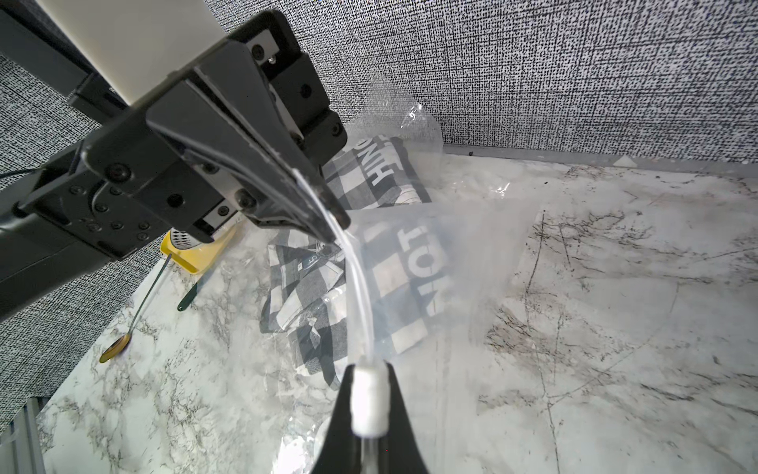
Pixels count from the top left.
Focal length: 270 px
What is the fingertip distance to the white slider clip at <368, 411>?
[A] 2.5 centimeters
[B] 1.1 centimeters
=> A
